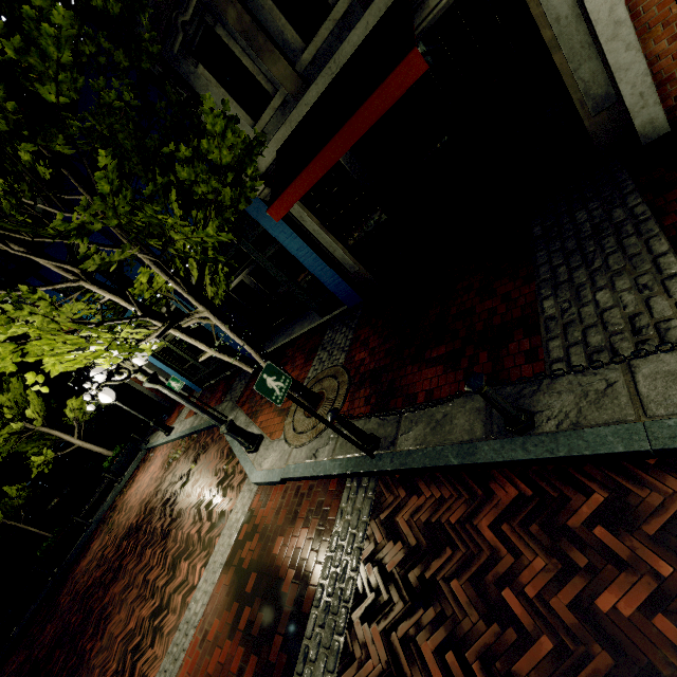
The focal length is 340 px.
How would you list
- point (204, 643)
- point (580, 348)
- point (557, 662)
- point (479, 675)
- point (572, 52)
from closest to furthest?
point (557, 662)
point (479, 675)
point (580, 348)
point (572, 52)
point (204, 643)

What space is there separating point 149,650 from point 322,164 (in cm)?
833

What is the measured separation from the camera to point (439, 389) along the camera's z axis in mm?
4520

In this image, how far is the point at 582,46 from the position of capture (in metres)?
4.39

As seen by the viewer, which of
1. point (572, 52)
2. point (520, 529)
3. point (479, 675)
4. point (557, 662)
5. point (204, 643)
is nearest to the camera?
point (557, 662)

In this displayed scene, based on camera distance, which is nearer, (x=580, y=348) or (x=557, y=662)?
(x=557, y=662)

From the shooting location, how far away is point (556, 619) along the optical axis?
95.2 inches

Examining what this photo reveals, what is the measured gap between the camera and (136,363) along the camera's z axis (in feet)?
19.0

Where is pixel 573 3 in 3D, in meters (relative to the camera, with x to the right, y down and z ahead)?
(2.88, -4.10, 4.15)

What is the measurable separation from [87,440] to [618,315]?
27.1 meters

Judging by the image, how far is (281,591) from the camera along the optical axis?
174 inches

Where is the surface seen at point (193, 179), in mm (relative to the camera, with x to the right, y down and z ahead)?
(-1860, -2036, 4328)

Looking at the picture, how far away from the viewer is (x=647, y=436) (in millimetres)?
2578

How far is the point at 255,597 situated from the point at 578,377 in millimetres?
4955

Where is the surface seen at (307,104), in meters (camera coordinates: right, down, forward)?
(-0.51, -3.86, 5.58)

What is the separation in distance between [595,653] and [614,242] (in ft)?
12.9

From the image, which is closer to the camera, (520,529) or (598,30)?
(520,529)

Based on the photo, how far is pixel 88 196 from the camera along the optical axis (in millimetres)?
4555

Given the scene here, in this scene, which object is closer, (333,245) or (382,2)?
(382,2)

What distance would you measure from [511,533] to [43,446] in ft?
59.6

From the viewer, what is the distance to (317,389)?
6.99 meters

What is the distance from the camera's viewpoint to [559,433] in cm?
305

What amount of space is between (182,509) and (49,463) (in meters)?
9.64
